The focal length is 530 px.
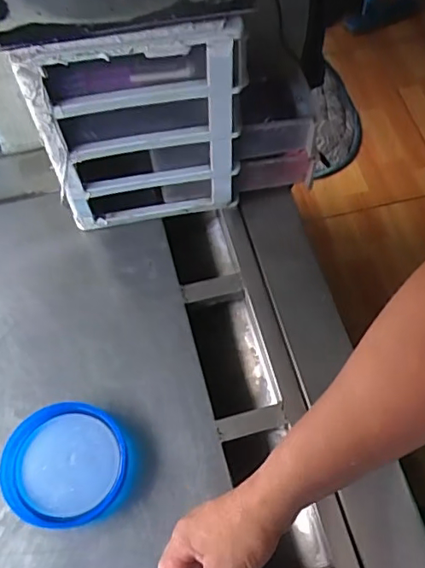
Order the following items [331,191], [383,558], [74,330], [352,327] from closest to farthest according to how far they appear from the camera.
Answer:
[383,558], [74,330], [352,327], [331,191]

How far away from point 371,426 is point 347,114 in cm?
132.2

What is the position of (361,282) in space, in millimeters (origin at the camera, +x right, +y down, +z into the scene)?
(361, -4, 1255)

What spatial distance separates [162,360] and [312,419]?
0.912 feet

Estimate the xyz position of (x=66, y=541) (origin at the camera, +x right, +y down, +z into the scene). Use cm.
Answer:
(-14.6, 25.8, 52.5)

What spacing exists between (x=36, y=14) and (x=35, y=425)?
0.398 m

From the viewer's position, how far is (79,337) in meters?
0.623

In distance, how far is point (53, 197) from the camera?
2.352 feet

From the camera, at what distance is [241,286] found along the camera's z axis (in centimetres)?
65.2

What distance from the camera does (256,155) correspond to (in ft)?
2.147

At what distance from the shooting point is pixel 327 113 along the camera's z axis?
1.490 metres

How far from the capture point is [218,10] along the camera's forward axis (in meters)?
0.503

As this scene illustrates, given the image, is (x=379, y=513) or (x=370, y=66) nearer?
(x=379, y=513)

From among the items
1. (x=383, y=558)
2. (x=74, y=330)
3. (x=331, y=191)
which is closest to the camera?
(x=383, y=558)

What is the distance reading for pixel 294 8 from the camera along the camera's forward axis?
0.727 meters

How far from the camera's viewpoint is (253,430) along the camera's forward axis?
569mm

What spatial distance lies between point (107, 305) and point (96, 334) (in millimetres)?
38

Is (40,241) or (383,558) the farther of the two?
(40,241)

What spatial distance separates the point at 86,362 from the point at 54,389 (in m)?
0.046

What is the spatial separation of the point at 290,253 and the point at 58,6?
37.8 cm

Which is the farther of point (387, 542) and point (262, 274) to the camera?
point (262, 274)

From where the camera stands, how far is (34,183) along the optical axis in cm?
73.5

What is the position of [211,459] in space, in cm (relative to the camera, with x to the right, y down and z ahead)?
(-0.1, 19.0, 56.2)
